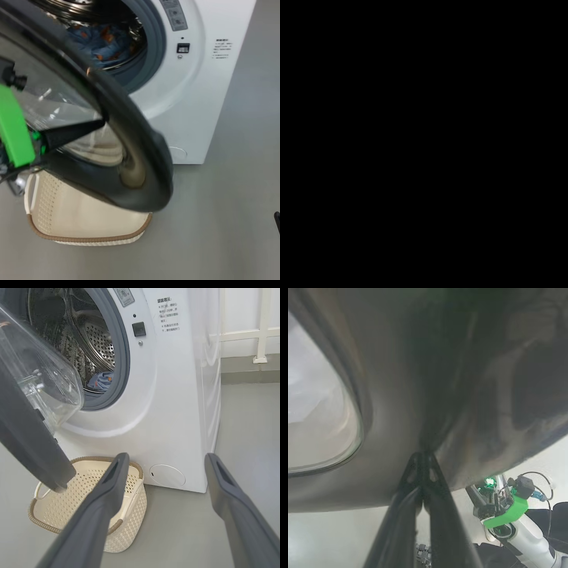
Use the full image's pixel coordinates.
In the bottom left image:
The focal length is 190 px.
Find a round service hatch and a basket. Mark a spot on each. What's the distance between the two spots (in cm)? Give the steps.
Round service hatch: at (167, 476), depth ≈ 54.1 cm
Basket: at (71, 498), depth ≈ 59.8 cm
Gap across the image ≈ 31.2 cm
Depth gap = 59.8 − 54.1 = 5.7 cm
Distance = √(gap across the image² + depth gap²) = √(31.2² + 5.7²) = 31.7 cm
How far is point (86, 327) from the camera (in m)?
0.66
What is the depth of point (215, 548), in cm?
43.9
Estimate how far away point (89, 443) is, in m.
0.56
